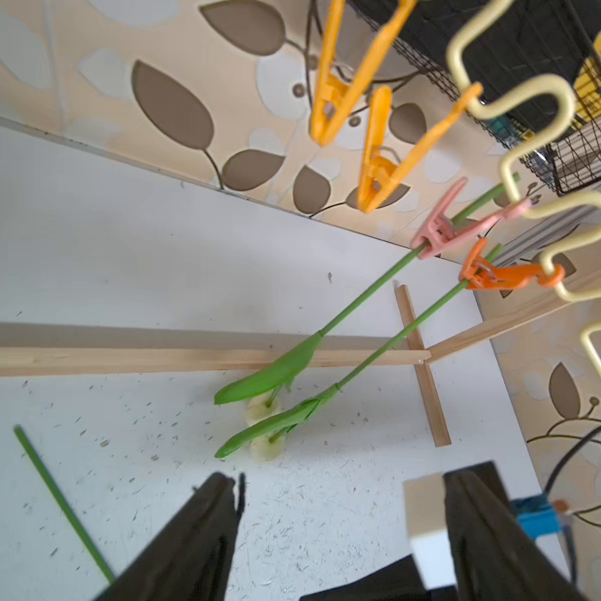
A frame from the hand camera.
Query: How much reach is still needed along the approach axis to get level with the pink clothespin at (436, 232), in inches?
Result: Close to 5 in.
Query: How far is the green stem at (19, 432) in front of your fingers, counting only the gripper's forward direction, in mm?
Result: Still 142 mm.
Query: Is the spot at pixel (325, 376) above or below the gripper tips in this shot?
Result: In the shot, the spot at pixel (325, 376) is above the gripper tips.
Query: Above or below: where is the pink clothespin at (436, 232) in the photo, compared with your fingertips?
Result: The pink clothespin at (436, 232) appears above the fingertips in the photo.
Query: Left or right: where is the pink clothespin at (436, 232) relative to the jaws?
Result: Easy: right.
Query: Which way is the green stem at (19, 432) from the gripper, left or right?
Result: The answer is left.
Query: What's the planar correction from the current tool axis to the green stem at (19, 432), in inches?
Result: It's 11 in left and 5 in down in the gripper's frame.
